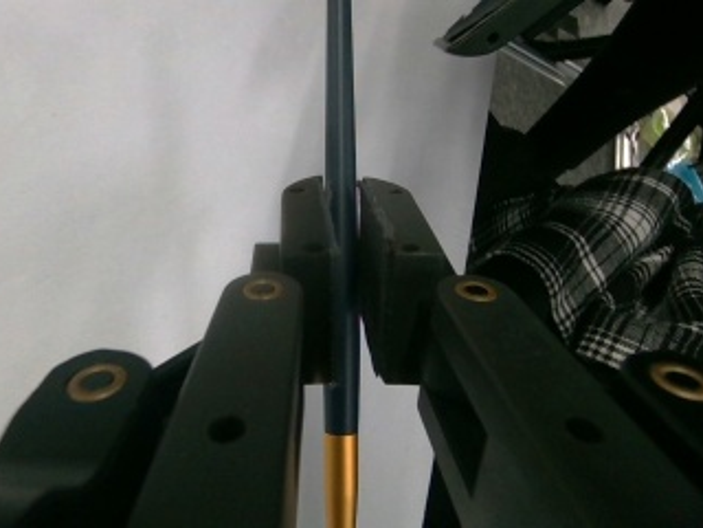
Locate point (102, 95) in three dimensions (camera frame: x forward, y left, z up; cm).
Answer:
(16.2, 8.8, 6.0)

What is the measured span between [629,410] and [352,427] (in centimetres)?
5.2

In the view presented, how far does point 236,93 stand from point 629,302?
0.219 m

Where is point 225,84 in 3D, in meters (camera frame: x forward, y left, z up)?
(0.183, 0.050, 0.070)

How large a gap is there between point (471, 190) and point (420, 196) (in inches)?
1.09

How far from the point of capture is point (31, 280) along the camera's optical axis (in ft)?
0.449

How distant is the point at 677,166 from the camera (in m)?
1.083

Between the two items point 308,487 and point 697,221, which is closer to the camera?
point 308,487

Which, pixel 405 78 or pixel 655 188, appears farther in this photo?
pixel 655 188

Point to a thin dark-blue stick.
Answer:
(339,166)

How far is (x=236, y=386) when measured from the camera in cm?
5.9

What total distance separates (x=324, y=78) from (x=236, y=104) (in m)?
0.043

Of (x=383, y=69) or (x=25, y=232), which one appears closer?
(x=25, y=232)

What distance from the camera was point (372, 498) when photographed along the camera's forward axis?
6.35 inches

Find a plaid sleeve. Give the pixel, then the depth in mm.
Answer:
(616, 265), 255 mm

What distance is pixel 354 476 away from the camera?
101 mm

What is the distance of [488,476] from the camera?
0.064 m

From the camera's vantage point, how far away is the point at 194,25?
7.27 inches

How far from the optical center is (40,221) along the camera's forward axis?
0.143 metres
